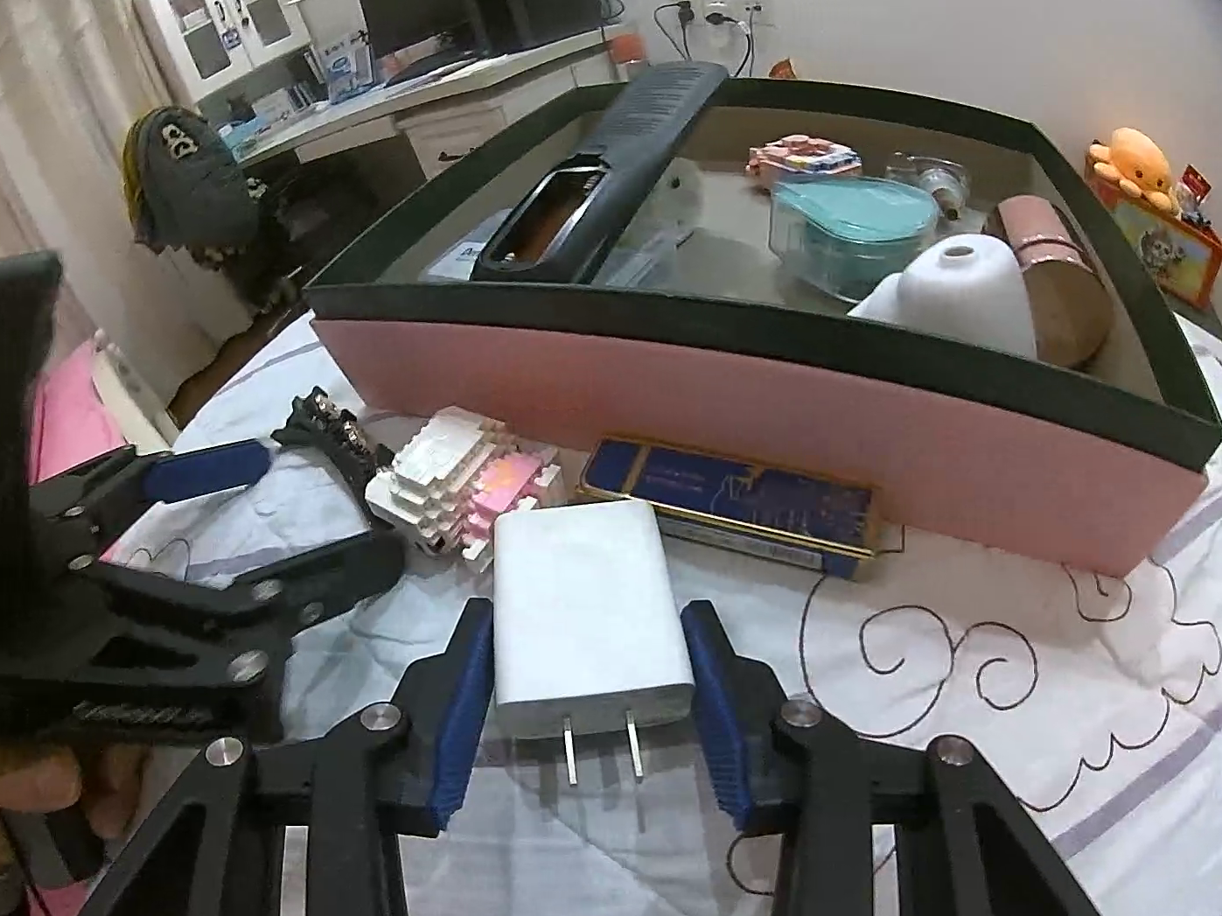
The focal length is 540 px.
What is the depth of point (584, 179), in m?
0.164
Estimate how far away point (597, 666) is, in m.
0.100
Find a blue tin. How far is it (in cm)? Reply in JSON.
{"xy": [728, 506], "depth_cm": 13.0}
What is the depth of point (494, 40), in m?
0.893
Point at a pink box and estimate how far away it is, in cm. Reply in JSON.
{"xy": [771, 423], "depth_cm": 12.3}
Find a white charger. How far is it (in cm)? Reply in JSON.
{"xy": [588, 625], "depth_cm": 10.6}
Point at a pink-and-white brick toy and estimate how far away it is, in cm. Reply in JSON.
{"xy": [465, 489], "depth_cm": 14.4}
